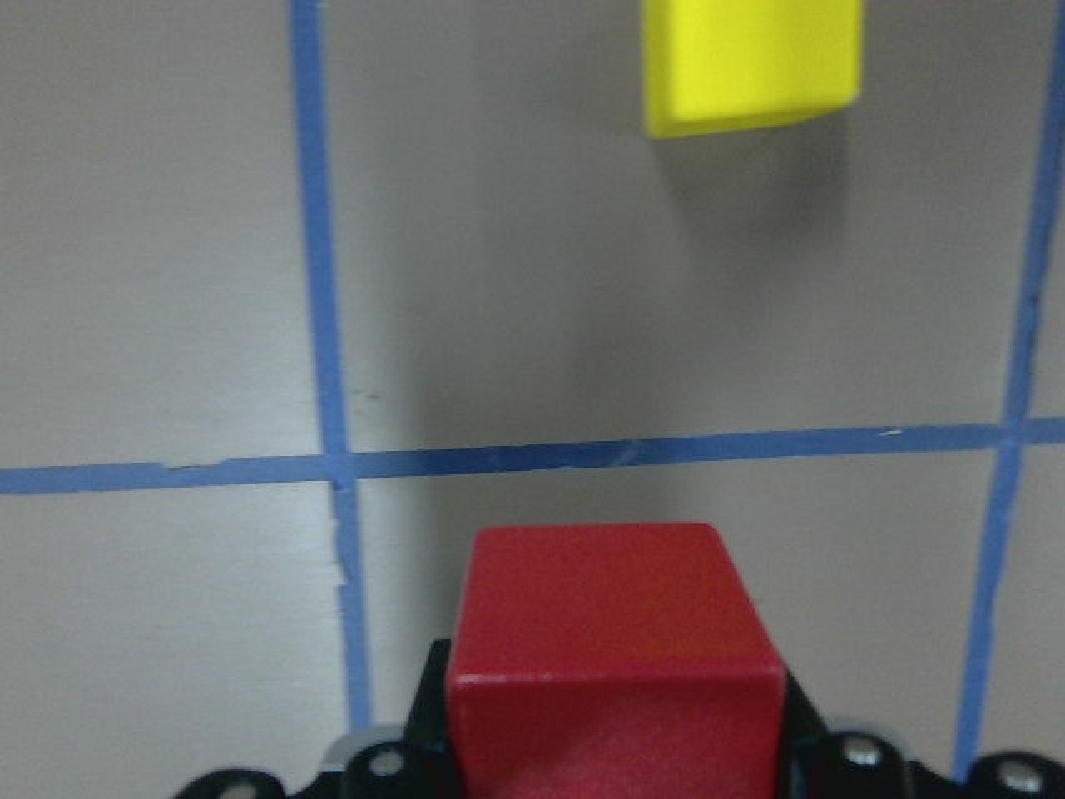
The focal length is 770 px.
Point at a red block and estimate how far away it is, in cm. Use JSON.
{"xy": [616, 673], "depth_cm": 10.6}
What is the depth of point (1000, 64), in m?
0.239
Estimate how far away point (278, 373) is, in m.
0.251
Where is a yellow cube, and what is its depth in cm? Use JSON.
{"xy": [729, 65], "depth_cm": 20.6}
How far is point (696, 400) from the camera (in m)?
0.257
